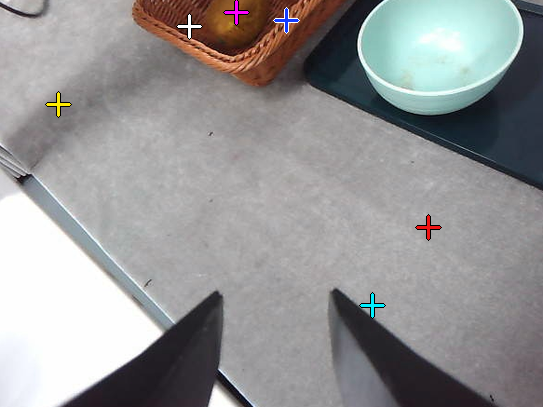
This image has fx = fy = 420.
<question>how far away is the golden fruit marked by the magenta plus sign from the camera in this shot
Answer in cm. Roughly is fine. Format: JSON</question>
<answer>{"estimate_cm": 42}</answer>
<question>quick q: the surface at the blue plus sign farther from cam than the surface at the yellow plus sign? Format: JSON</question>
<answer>{"estimate": false}</answer>
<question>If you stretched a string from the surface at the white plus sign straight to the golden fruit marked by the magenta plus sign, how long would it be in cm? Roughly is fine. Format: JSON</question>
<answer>{"estimate_cm": 10}</answer>
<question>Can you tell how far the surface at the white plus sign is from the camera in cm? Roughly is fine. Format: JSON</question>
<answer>{"estimate_cm": 49}</answer>
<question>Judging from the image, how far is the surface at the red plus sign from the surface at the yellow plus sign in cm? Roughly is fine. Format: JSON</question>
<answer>{"estimate_cm": 45}</answer>
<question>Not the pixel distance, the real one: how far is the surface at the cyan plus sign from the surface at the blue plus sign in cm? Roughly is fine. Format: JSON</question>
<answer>{"estimate_cm": 26}</answer>
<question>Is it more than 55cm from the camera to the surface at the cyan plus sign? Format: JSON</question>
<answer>{"estimate": false}</answer>
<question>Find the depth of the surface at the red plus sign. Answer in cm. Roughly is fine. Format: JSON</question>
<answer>{"estimate_cm": 32}</answer>
